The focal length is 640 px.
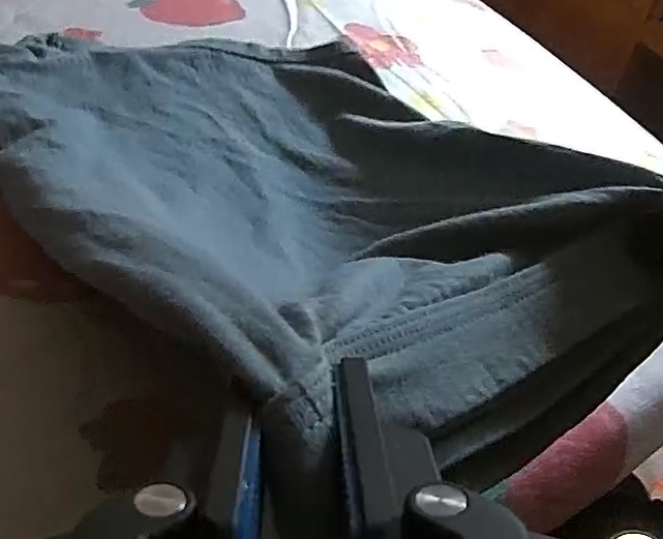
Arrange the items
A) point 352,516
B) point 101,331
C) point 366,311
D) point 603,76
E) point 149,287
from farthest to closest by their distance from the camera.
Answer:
1. point 603,76
2. point 101,331
3. point 366,311
4. point 149,287
5. point 352,516

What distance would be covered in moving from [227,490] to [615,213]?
0.163 metres

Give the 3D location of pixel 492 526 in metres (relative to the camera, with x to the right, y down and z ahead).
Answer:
(0.020, 0.033, 0.074)

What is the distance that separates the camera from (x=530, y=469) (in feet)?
0.681

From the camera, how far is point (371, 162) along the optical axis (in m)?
0.266

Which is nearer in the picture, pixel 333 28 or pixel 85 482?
pixel 85 482

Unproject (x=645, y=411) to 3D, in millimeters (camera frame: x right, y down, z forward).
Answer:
(131, 61, 238)

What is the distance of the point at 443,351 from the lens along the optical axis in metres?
0.160

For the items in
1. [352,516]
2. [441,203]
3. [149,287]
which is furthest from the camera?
[441,203]

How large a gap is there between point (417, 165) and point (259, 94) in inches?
3.63

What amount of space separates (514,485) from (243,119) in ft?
0.634

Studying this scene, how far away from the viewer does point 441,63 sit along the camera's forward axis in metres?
0.426

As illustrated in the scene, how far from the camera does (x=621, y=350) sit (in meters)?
0.175

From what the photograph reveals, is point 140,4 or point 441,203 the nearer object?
point 441,203

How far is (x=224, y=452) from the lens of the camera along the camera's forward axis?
0.092 meters

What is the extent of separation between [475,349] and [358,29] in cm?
33.8

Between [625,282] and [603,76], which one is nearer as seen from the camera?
[625,282]

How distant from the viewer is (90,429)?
185 mm

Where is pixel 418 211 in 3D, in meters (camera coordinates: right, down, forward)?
(0.033, -0.022, 0.238)

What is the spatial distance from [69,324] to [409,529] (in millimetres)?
168

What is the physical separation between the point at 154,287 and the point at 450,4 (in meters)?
0.468

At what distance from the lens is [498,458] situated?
15.5 cm

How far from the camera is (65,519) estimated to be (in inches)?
6.39
